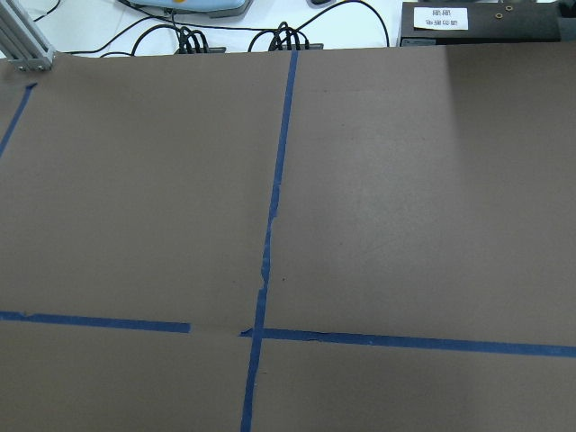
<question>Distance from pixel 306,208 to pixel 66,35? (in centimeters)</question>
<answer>70.2 centimeters.</answer>
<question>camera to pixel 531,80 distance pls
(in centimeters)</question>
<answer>53.1 centimeters.</answer>
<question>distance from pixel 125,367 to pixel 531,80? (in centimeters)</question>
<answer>58.9 centimeters.</answer>
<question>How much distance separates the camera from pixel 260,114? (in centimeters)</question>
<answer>55.7 centimeters.</answer>
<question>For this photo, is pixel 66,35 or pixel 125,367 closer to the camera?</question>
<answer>Pixel 125,367.</answer>
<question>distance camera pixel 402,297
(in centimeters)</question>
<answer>42.5 centimeters.</answer>
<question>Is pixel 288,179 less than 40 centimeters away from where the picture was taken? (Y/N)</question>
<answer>N.</answer>
